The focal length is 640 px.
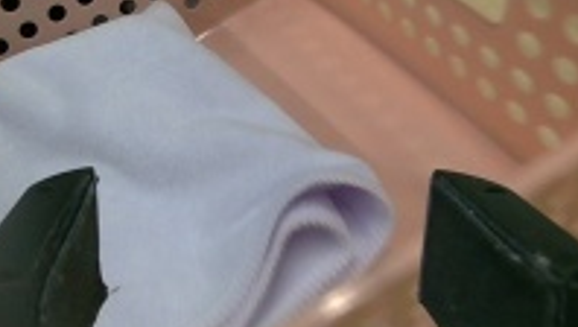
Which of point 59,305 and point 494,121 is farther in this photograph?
point 494,121

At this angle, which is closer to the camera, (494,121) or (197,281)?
(197,281)

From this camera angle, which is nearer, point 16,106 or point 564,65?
point 564,65

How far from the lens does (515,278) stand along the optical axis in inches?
3.16

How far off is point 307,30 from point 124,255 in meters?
0.153

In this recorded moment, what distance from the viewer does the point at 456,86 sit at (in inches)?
10.27

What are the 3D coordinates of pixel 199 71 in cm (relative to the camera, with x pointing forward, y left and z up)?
(25.8, 3.7, 3.8)

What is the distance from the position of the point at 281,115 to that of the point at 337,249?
2.52 inches

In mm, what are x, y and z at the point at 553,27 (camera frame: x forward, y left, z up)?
(202, -78, 41)

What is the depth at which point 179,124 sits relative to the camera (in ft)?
0.788

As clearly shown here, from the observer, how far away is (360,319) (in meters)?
0.159

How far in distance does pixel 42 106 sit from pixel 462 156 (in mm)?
168

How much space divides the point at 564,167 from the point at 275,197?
0.286 feet

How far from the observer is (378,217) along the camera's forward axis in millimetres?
212

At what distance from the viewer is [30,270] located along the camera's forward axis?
7.0 centimetres

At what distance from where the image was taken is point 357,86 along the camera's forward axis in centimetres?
28.8

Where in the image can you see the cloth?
[68,164]

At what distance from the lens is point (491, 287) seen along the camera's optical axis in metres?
0.085
